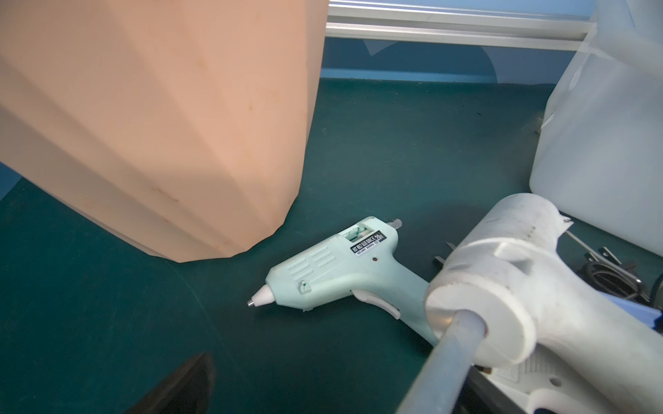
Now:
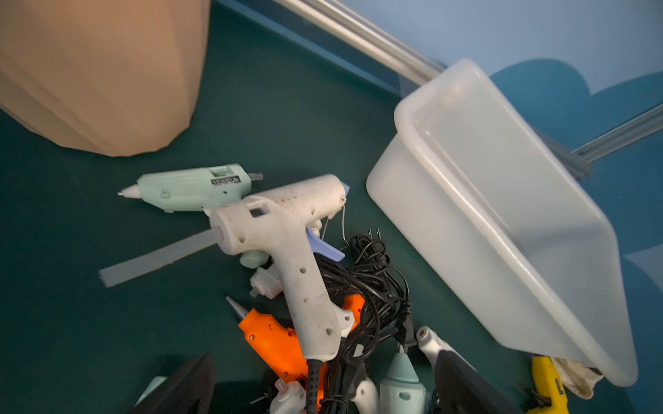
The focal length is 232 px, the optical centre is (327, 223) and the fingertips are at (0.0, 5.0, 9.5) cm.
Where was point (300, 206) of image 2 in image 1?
[548, 240]
